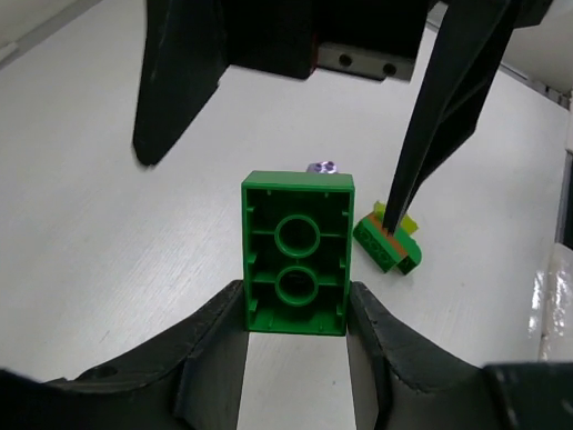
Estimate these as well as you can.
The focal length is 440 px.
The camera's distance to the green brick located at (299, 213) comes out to 0.129 metres.
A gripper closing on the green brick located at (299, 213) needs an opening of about 0.033 metres.
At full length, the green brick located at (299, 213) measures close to 0.051 metres.
